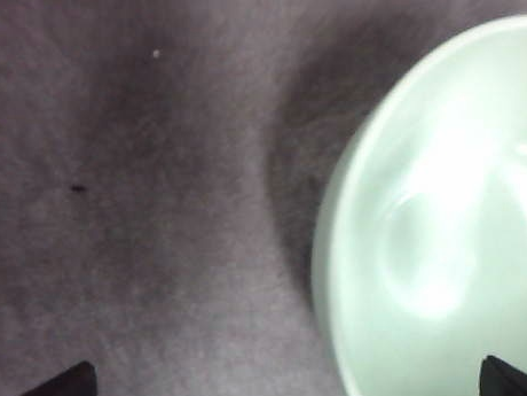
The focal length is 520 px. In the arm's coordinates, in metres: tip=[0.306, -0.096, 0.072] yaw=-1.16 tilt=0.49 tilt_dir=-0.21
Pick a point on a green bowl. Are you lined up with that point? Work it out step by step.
Green bowl: at (481, 231)
Spot straight below the gripper: (249, 344)
Error right in the image ≈ 0.084 m
Error up in the image ≈ 0.038 m
Image right, in the arm's axes = (cos(yaw), sin(yaw)) = (cos(-1.16), sin(-1.16)) = (0.399, -0.917)
Image up, in the arm's axes = (-sin(yaw), cos(yaw)) = (0.917, 0.399)
Move = error right · image right + error up · image up = 0.084 · (0.399, -0.917) + 0.038 · (0.917, 0.399) = (0.068, -0.062) m
Goal = tip + move = (0.306, -0.096) + (0.068, -0.062) = (0.374, -0.158) m
Length of the move = √(0.068² + (-0.062)²) = 0.092 m
Lined up (within 0.02 m)? 0.092 ≥ 0.02, so no
